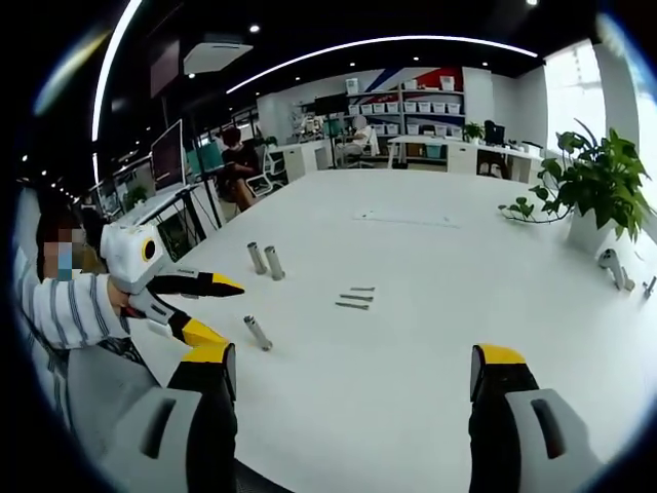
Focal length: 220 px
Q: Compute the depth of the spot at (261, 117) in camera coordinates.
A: 4.9 meters
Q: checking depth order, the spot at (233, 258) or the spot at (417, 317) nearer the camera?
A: The spot at (417, 317)
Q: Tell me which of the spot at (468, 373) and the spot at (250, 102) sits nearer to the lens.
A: The spot at (468, 373)
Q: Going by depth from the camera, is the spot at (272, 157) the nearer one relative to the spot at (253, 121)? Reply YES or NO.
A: YES
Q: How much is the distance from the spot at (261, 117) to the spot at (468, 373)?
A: 6.6 meters
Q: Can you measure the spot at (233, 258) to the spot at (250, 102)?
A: 6.4 meters
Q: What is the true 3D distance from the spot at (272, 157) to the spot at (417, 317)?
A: 3.8 meters
